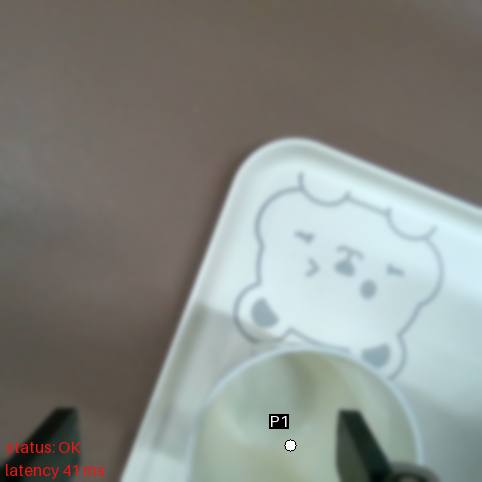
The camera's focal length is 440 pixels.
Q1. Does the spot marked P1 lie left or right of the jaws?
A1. right

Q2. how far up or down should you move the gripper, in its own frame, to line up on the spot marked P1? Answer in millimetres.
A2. 30 down

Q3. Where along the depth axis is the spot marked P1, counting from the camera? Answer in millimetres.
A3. 217

